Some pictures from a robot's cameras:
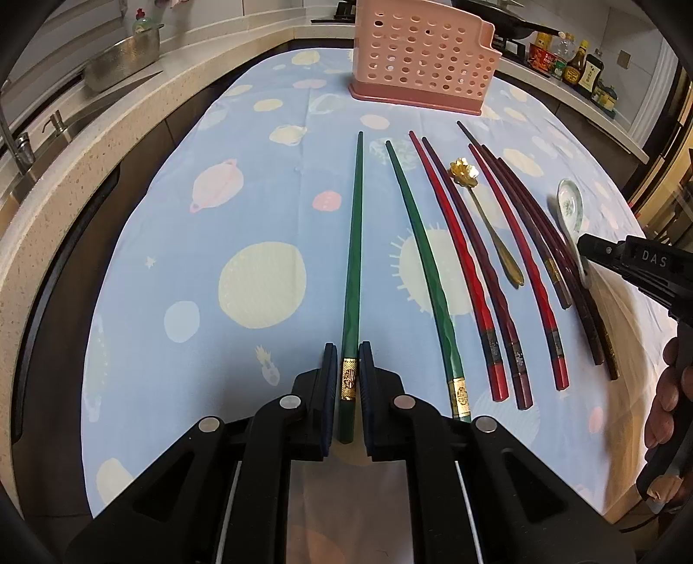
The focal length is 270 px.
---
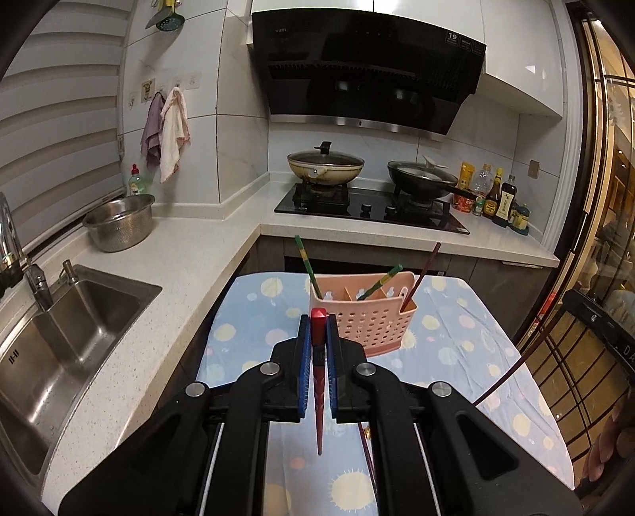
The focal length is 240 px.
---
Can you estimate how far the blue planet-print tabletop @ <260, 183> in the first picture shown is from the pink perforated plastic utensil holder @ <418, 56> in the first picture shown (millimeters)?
Approximately 235 millimetres.

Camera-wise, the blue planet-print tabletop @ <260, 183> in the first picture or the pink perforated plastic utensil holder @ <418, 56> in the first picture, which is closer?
The blue planet-print tabletop.

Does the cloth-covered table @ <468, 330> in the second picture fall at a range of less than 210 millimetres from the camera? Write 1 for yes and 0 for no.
0

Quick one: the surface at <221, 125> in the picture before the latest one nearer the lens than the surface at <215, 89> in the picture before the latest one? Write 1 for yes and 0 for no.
1

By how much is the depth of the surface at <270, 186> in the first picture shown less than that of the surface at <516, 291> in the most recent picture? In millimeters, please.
642 millimetres.

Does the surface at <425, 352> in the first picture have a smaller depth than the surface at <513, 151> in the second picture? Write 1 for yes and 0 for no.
1

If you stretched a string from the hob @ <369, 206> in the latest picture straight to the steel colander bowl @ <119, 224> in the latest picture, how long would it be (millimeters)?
Approximately 834 millimetres.

